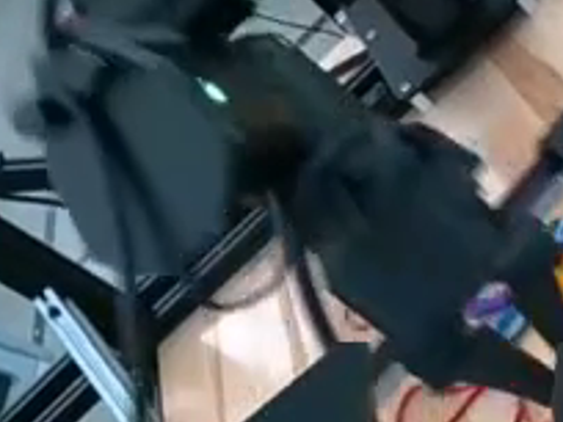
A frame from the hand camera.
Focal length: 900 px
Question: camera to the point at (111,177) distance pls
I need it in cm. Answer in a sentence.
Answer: The z-distance from the camera to the point at (111,177) is 26.8 cm.

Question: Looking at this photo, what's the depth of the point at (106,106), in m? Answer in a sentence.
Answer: The point at (106,106) has a depth from the camera of 0.270 m.

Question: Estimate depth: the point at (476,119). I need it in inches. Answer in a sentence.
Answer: In camera coordinates, the point at (476,119) has a depth of 24.2 in.

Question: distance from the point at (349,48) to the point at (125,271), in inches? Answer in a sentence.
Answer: The distance of the point at (349,48) from the point at (125,271) is about 22.4 in.

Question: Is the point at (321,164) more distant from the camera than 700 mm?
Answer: No

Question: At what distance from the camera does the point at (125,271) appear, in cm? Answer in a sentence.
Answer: In camera coordinates, the point at (125,271) has a depth of 27.2 cm.

